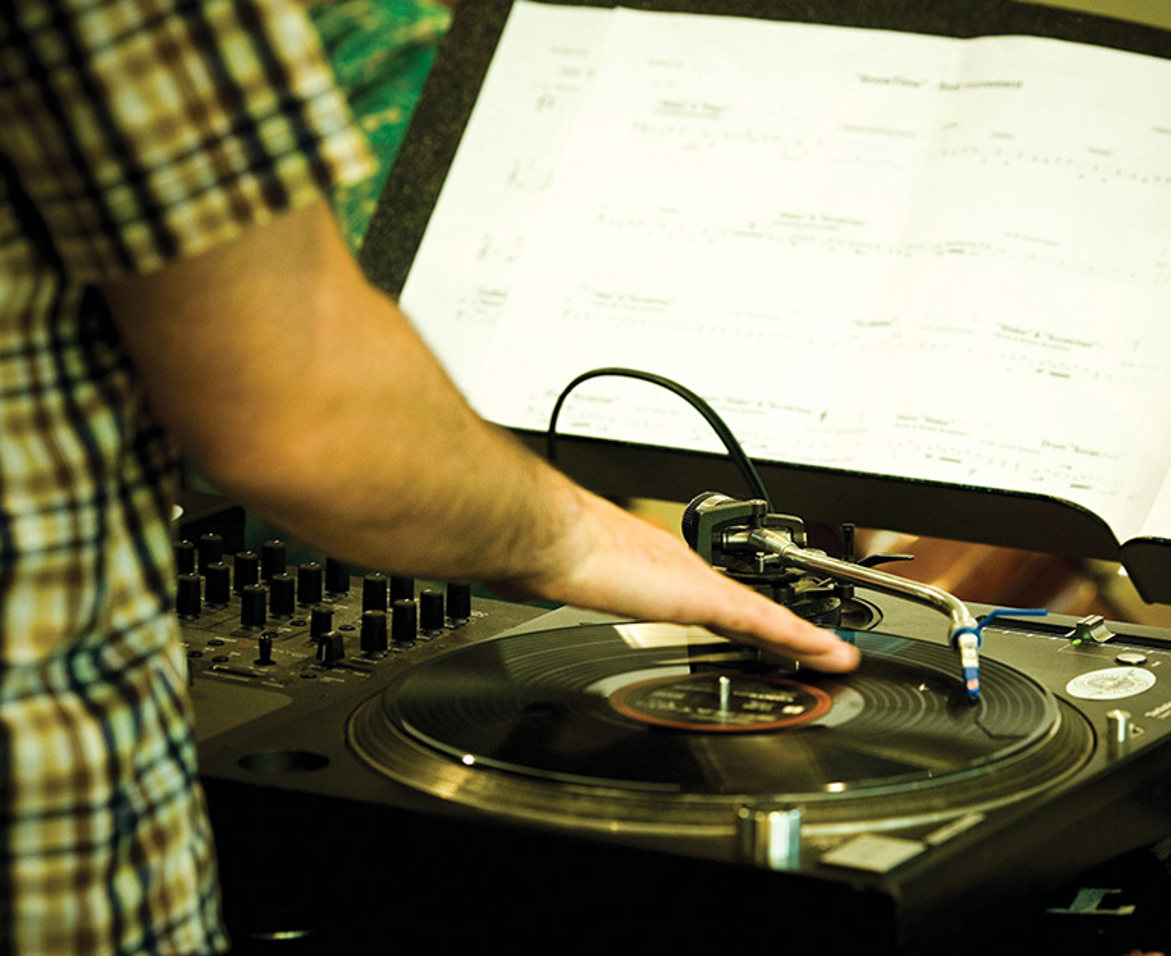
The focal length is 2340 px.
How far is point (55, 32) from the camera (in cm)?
75.7
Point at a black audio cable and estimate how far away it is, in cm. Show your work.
Location: (688, 398)
Edges: (566, 386), (770, 496)
Size in the image = sqrt((770 - 566)^2 + (496 - 386)^2) = 232 px
Actual size ≈ 12.9 cm
Distance = focal length * actual size / size in the image = 2340 * 12.9 / 232 = 130.1 cm
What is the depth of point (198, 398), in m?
0.789
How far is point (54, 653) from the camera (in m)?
0.799
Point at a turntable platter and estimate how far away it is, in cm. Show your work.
Location: (709, 728)
Edges: (349, 721), (1087, 740)
Size in the image = sqrt((1087 - 349)^2 + (740 - 721)^2) = 738 px
Actual size ≈ 31.7 cm
Distance = focal length * actual size / size in the image = 2340 * 31.7 / 738 = 100.5 cm
